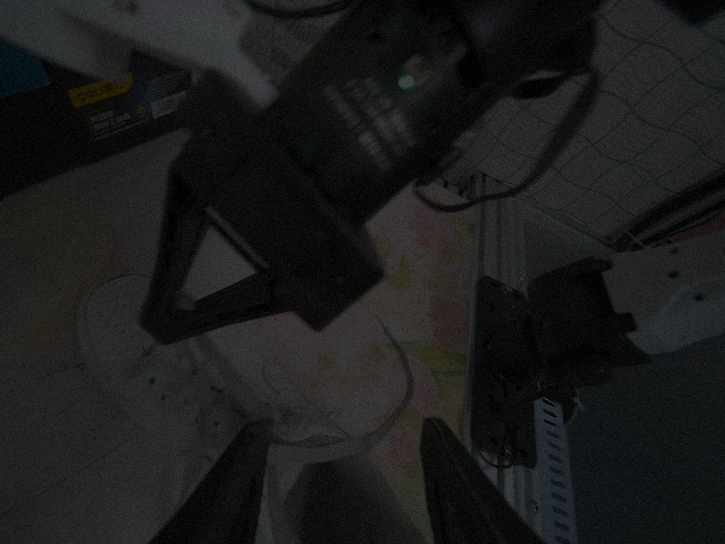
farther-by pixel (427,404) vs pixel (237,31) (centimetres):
22
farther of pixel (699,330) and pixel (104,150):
pixel (104,150)
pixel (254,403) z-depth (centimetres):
17
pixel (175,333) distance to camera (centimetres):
13
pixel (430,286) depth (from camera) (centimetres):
40
